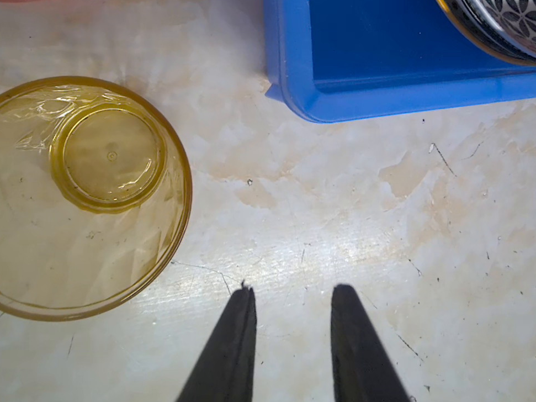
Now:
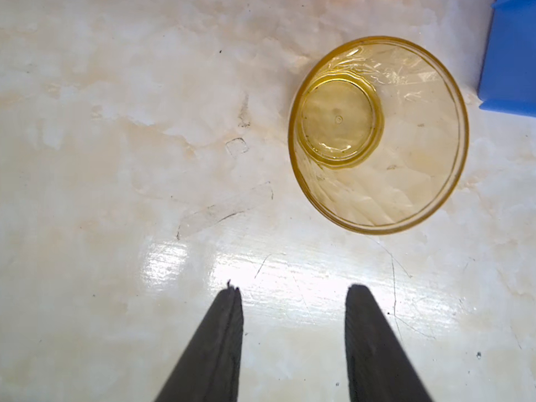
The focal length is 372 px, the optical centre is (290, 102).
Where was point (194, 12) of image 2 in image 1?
out of view
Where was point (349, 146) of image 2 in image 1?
[137, 179]
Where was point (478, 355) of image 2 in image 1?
hidden
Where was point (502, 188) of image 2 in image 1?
[319, 165]
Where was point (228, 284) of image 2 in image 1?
[36, 379]
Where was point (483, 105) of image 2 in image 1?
[269, 90]
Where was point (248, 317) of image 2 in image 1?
out of view
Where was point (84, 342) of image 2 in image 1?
out of view
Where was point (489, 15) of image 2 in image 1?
out of view
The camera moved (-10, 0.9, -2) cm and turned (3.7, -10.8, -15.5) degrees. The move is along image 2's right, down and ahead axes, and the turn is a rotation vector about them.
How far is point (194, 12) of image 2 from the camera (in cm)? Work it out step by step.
Match in image 1: out of view, so can't triangulate
Depth ≈ 24.5 cm
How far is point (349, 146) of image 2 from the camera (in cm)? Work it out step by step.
Match in image 1: (137, 179)
Lens distortion: small
Corrected for the turn = (137, 179) rotated by (-3.7, 10.8, 15.5) degrees = (195, 166)
Parallax in x = 195 − 349 = -154 px
Pixels from centre = 195 − 290 = -95 px
Depth = (focal length × move right − pixels from centre × move ahead) ÷ parallax = (372 × (-10) − (-95) × (-2)) ÷ (-154) = (-3720 − 190) ÷ (-154) = -3910 ÷ (-154) = 25.4 cm
